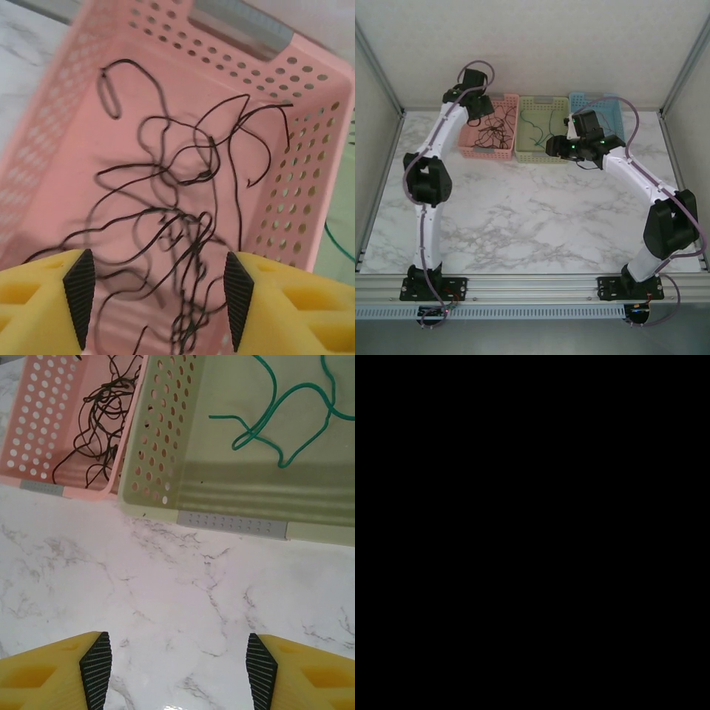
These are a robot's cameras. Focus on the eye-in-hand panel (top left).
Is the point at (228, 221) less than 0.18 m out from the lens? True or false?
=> false
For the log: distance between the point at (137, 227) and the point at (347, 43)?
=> about 23.2 cm
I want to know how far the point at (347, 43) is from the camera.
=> about 24.3 cm
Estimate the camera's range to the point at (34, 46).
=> about 25.3 cm
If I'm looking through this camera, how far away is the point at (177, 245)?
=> about 26.0 cm
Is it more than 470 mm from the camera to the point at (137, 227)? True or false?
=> false
